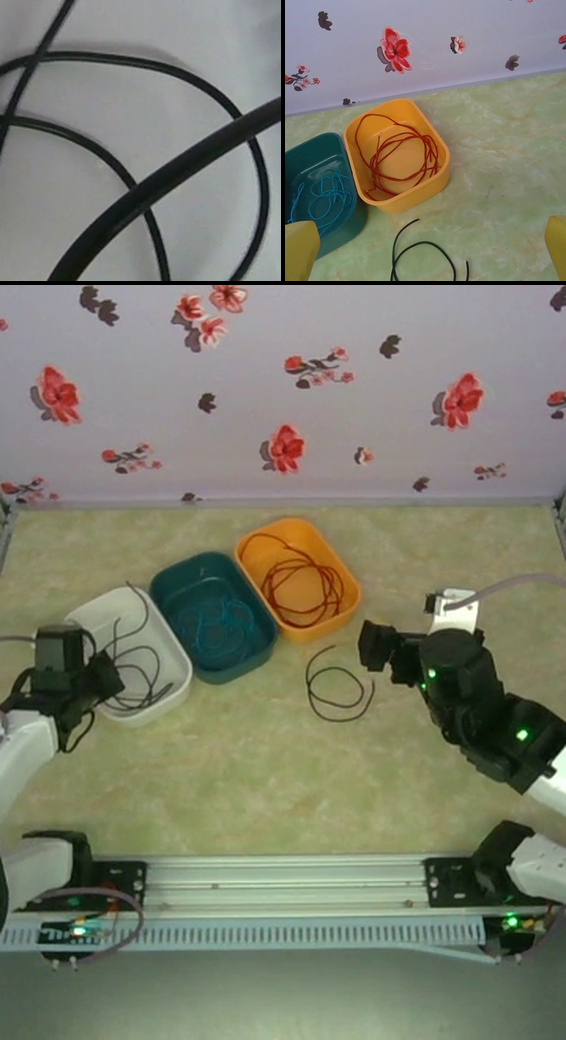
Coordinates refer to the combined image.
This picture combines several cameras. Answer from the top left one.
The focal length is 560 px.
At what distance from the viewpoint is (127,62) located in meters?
0.186

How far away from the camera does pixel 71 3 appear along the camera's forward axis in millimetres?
181

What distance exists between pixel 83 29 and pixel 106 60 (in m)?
0.013

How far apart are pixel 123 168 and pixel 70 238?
0.028 m

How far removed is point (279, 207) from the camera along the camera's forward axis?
20.3 cm

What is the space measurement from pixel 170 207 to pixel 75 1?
7.4cm

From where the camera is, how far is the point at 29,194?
16.6 cm

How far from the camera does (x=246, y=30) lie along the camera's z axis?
20.6 cm

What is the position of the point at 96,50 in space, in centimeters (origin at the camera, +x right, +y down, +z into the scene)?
(-1.5, -2.9, 18.3)

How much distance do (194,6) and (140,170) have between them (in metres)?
0.063

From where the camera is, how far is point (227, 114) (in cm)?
20.2

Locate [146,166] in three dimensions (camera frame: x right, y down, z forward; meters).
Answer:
(0.001, 0.008, 0.185)

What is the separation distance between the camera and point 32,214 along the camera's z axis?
16.5cm

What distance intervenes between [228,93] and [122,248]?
0.220 feet

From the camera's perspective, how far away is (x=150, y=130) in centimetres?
18.8

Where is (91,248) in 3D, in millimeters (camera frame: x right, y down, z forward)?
(-6, 14, 74)

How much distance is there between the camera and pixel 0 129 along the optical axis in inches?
6.43

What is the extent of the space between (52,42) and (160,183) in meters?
0.109
